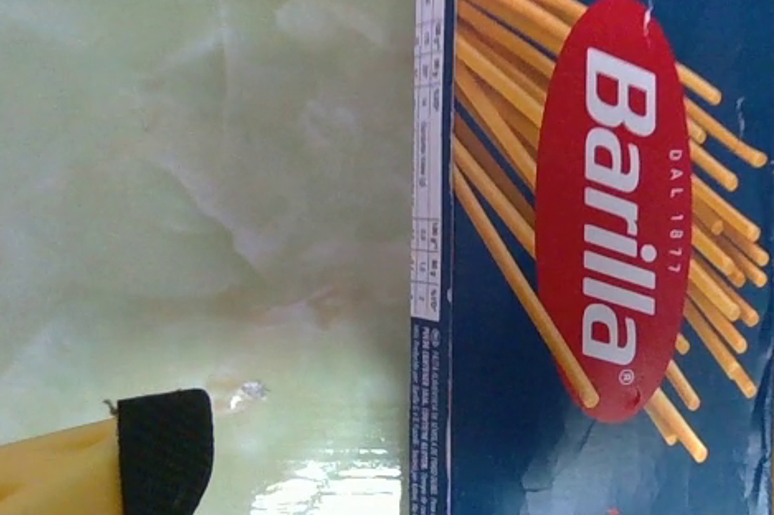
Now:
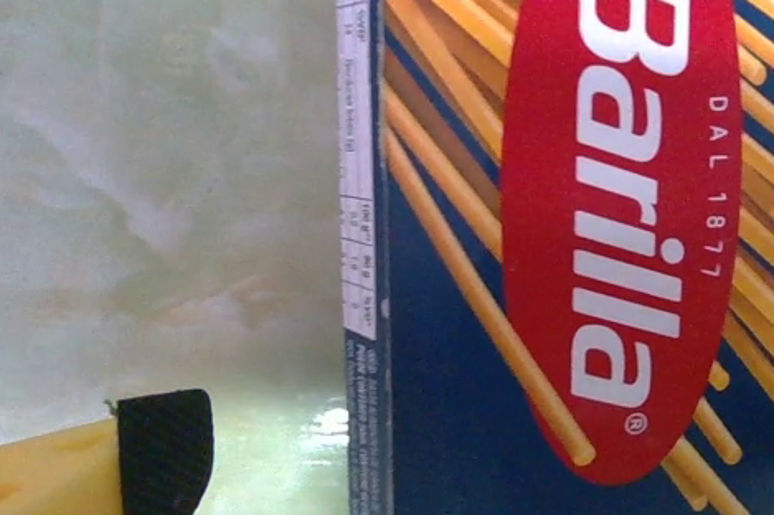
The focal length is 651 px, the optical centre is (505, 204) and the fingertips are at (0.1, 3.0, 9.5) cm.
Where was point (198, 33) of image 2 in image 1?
[297, 104]
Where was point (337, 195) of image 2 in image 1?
[409, 219]
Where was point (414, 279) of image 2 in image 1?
[472, 272]
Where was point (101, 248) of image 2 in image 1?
[211, 263]
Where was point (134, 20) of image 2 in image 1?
[250, 94]
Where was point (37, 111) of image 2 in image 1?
[172, 158]
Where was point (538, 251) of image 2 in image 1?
[560, 251]
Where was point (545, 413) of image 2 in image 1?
[565, 368]
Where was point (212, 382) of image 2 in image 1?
[289, 370]
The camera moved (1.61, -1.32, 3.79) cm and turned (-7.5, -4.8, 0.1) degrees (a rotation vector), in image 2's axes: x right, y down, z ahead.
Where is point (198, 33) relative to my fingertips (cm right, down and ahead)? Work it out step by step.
Same point in image 1: (297, 104)
Lens distortion: small
Without the rotation = (297, 104) rotated by (7.5, 4.8, -0.1) degrees = (350, 18)
Shift in x = 350 - 198 = 152 px
Pixels from centre = 350 - 505 = -155 px
Depth = (focal length * move right - pixels from centre * move ahead) / shift = (651 * 1.61 - (-155) * 3.79) / 152 = (1048.11 - (-587.45)) / 152 = 1635.56 / 152 = 10.8 cm
Right of the camera = (x - centre x) * depth / focal length = (198 - 505) * 10.8 / 651 = -5.1 cm
Down from the camera = (y - centre y) * depth / focal length = (33 - 204) * 10.8 / 651 = -2.8 cm
Offset = (right, down, depth) - fingertips = (-5.1, -2.8, 10.8) - (0.1, 3.0, 9.5) = (-5.2, -5.8, 1.3) cm
Would the fingertips close on that exact spot? no
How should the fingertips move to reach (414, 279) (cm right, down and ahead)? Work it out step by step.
Same point in image 1: (472, 272)
Lens distortion: small
Without the rotation = (472, 272) rotated by (7.5, 4.8, -0.1) degrees = (527, 186)
Shift in x = 527 - 414 = 113 px
Pixels from centre = 527 - 505 = 22 px
Depth = (focal length * move right - pixels from centre * move ahead) / shift = (651 * 1.61 - 22 * 3.79) / 113 = (1048.11 - 83.38) / 113 = 964.73 / 113 = 8.5 cm
Right of the camera = (x - centre x) * depth / focal length = (414 - 505) * 8.5 / 651 = -1.2 cm
Down from the camera = (y - centre y) * depth / focal length = (279 - 204) * 8.5 / 651 = 1.0 cm
Offset = (right, down, depth) - fingertips = (-1.2, 1.0, 8.5) - (0.1, 3.0, 9.5) = (-1.3, -2.0, -1.0) cm
Would the fingertips close on that exact spot? no
